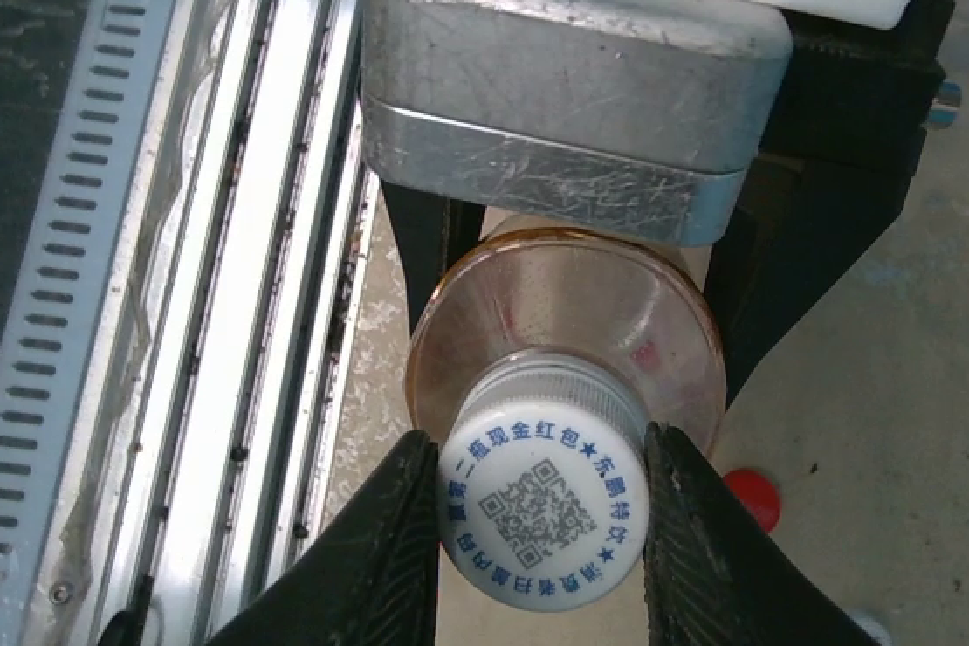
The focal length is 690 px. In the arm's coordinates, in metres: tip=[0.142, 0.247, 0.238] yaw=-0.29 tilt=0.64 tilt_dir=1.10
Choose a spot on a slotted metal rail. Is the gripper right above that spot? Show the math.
Slotted metal rail: pixel (81, 252)
Spot straight below the gripper: (545, 463)
Gap right in the image ≈ -0.189 m
Gap up in the image ≈ 0.057 m
Image right, in the arm's axes = (cos(yaw), sin(yaw)) = (cos(-0.29), sin(-0.29)) = (0.958, -0.286)
Image up, in the arm's axes = (-sin(yaw), cos(yaw)) = (0.286, 0.958)
Move = gap right × image right + gap up × image up = -0.189 × (0.958, -0.286) + 0.057 × (0.286, 0.958) = (-0.165, 0.109) m
New position = tip + move = (0.142, 0.247) + (-0.165, 0.109) = (-0.023, 0.356) m
Length of the move = √((-0.165)² + 0.109²) = 0.198 m
Lined up (within 0.02 m)? 0.198 ≥ 0.02, so no
